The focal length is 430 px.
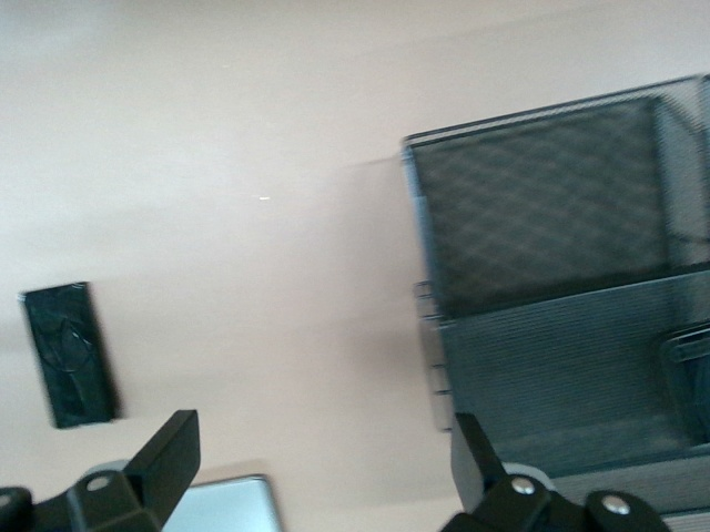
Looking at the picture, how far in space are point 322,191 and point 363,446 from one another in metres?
0.28

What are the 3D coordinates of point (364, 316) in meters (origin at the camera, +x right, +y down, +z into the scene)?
(0.007, 0.050, 0.445)

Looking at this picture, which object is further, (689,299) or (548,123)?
(548,123)

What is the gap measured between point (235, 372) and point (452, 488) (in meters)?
0.27

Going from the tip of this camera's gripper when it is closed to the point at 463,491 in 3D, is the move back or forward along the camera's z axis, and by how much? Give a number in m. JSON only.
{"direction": "back", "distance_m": 0.032}

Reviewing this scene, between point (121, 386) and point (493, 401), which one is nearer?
point (493, 401)

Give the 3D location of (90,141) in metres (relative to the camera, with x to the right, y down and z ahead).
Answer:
(-0.274, -0.130, 0.436)

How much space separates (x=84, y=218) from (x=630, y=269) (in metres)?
0.56

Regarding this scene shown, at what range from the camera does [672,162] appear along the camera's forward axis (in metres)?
0.40

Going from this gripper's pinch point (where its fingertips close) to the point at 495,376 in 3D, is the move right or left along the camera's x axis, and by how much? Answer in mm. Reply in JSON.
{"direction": "right", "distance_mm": 109}

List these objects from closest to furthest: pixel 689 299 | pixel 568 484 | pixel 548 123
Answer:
pixel 689 299
pixel 568 484
pixel 548 123

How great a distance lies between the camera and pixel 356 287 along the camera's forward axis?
0.44 m

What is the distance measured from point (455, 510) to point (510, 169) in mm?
369

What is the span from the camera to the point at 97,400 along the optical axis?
0.47m

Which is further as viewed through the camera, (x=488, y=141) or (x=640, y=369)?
(x=488, y=141)

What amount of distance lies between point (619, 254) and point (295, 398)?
363mm

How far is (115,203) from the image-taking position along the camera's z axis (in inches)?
17.47

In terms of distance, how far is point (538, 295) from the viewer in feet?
1.42

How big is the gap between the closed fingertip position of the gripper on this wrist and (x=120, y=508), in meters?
0.08

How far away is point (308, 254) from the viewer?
17.30 inches

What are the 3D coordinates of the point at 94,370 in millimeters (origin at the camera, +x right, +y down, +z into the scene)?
(-286, 112, 463)

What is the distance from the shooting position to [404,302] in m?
0.44

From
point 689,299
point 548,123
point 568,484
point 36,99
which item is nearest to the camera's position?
point 689,299

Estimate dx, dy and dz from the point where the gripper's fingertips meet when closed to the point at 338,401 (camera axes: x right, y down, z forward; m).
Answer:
(-0.009, 0.084, 0.295)

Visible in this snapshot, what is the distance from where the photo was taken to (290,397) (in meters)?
0.46

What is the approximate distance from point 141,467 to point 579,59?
46.3 cm

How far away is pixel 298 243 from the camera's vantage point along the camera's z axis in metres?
0.44
